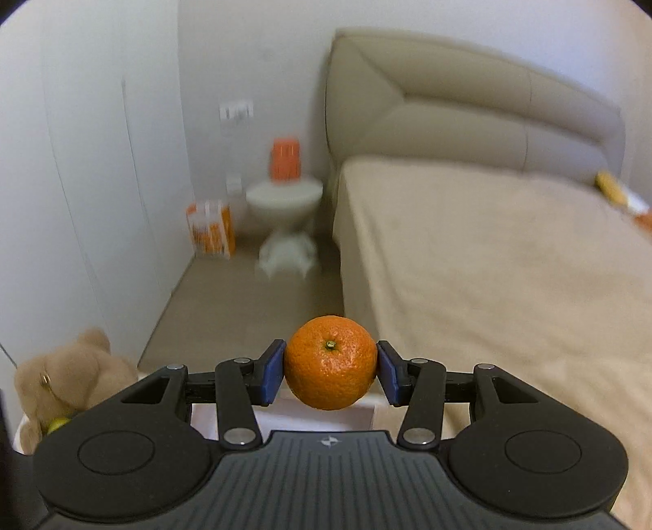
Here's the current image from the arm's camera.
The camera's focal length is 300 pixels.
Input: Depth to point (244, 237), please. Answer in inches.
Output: Roughly 65.7 in.
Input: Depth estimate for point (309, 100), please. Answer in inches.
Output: Maybe 49.2 in.
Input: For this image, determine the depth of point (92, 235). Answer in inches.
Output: I'd estimate 29.6 in.
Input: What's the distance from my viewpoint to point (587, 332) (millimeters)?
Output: About 389 mm from the camera.
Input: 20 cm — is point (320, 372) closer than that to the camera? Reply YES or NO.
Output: YES
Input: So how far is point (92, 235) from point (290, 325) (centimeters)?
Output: That's roughly 82.8 cm.
